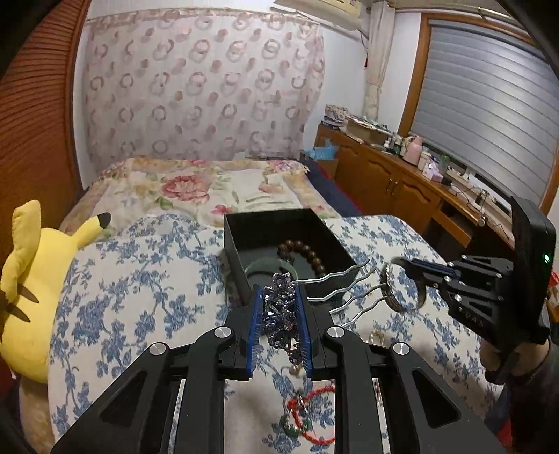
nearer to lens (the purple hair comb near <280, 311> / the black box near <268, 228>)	purple hair comb
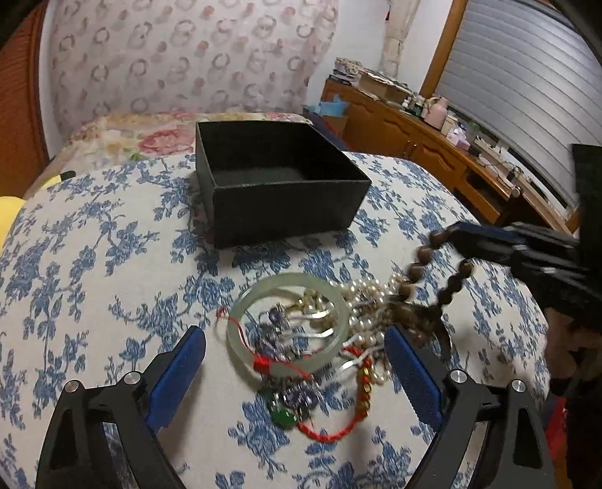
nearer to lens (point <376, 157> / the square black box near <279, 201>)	square black box near <279, 201>
